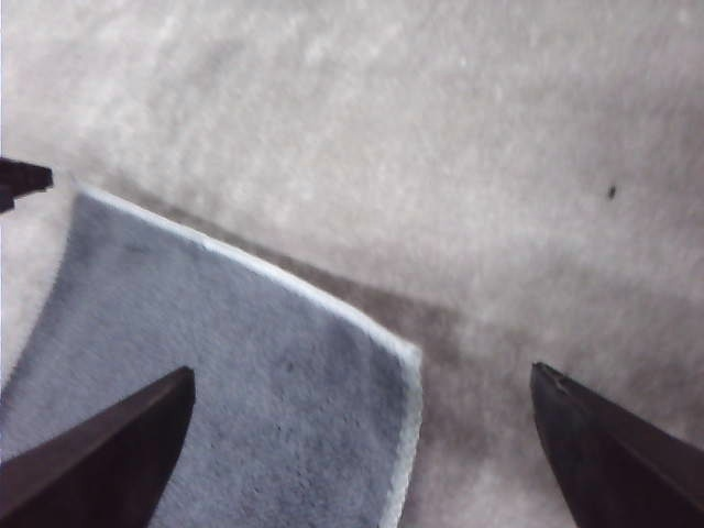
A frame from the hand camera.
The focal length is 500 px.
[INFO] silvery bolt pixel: not in the image
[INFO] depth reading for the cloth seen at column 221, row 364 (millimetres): 204
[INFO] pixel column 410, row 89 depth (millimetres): 205
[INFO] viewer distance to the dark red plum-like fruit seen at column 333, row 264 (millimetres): no dark red plum-like fruit in view
